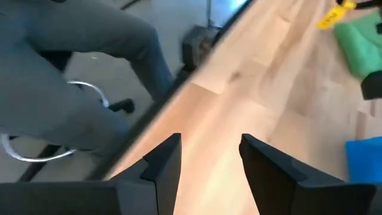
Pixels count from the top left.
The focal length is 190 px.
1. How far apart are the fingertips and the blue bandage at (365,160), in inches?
8.1 inches
